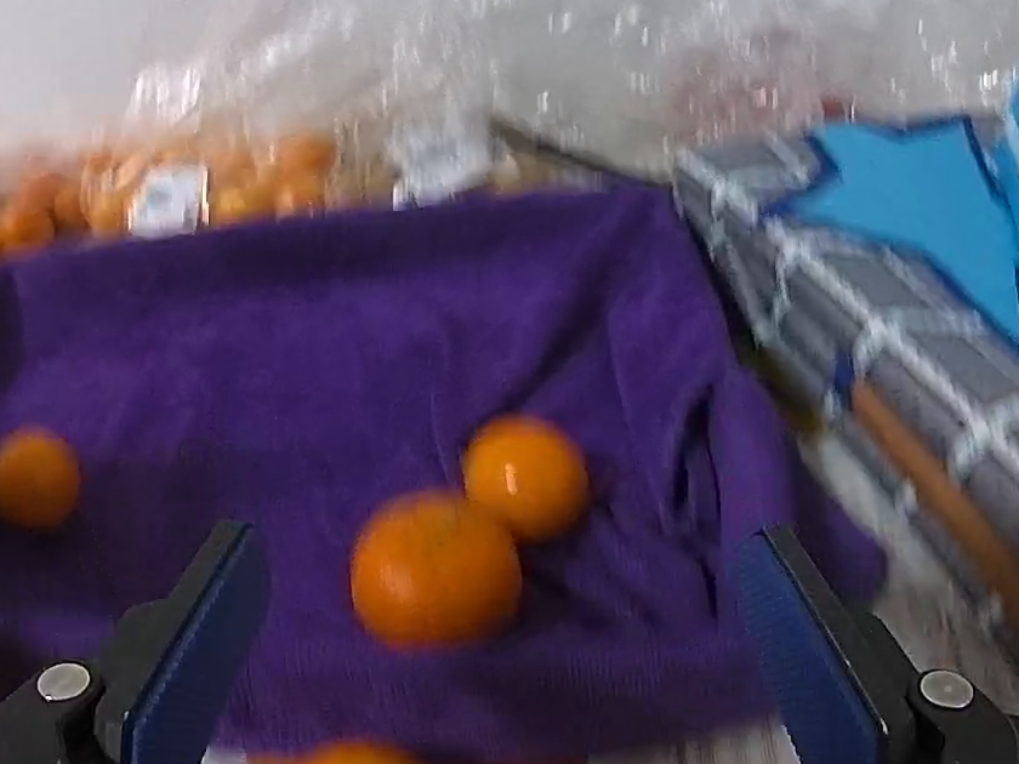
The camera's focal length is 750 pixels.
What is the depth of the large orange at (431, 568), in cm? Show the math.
Physical size ≈ 4.0 cm
Opposite edges: (351, 577), (518, 560)
Apparent size = √((518 − 351)² + (577 − 560)²) = 168 px
Distance from the camera = focal length × physical size ÷ apparent size = 750 × 4.0 ÷ 168 = 17.9 cm
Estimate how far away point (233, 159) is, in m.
0.38
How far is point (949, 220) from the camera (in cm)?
24.9
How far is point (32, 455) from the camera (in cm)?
21.2
